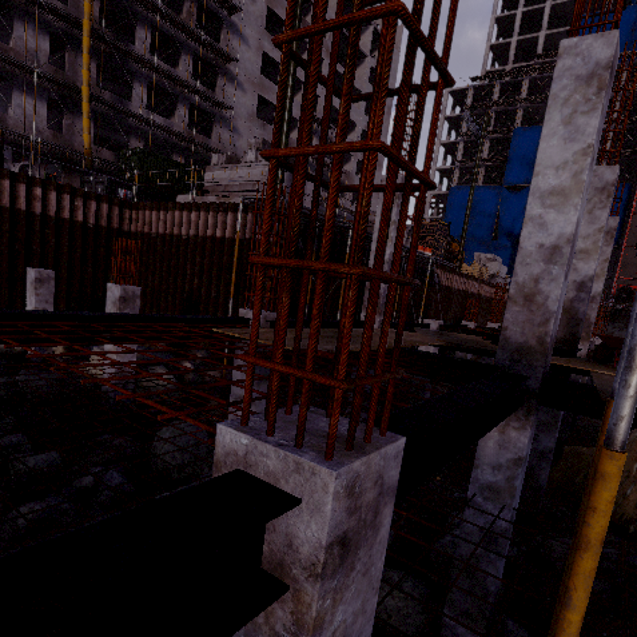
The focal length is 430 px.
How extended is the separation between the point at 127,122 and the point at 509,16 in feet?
221

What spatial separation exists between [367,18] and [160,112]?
44.7 metres

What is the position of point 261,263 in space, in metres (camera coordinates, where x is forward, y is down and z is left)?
(1.71, -0.20, 0.22)

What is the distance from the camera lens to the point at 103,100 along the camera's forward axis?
31.4 metres

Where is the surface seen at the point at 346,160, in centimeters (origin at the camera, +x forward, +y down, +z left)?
(6186, -2150, -395)

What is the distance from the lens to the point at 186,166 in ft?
110

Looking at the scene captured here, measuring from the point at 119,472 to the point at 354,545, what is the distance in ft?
26.4

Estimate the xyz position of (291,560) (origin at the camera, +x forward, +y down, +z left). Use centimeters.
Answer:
(153, 92, 10)

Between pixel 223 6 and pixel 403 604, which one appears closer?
pixel 403 604

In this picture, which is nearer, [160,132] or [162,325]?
[162,325]

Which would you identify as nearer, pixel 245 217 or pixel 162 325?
pixel 162 325

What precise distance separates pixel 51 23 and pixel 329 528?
1530 inches

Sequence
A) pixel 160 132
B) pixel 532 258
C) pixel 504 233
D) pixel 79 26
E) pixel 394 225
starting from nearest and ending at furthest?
pixel 532 258, pixel 394 225, pixel 79 26, pixel 160 132, pixel 504 233

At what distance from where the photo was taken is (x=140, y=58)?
3329 cm

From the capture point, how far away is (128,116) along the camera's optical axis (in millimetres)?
34577

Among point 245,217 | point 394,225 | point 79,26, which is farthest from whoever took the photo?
point 79,26

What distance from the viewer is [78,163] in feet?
105

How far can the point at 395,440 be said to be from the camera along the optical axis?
1.87 m

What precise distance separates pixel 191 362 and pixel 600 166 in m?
13.0

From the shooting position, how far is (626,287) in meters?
56.3

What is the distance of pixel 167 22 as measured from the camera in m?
36.1

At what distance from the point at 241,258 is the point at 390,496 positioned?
14.2 m

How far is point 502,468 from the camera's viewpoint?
226 inches
